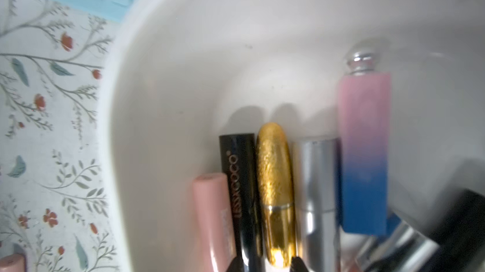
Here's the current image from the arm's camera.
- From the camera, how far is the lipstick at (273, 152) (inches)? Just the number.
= 4
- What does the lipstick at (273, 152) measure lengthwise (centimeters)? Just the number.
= 7
